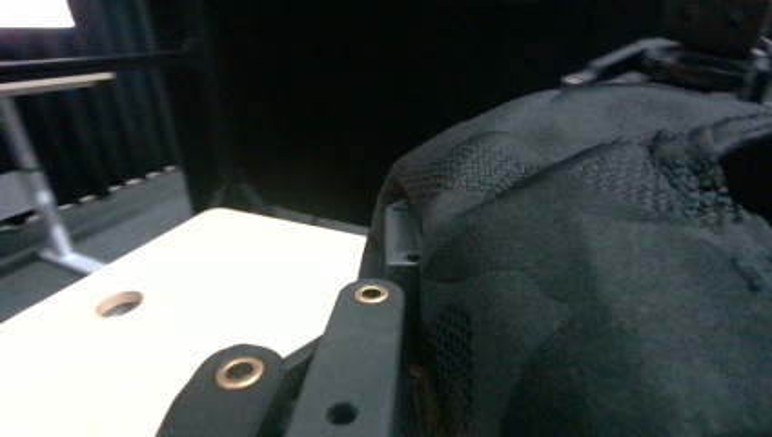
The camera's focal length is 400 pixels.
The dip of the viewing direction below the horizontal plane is 26°.
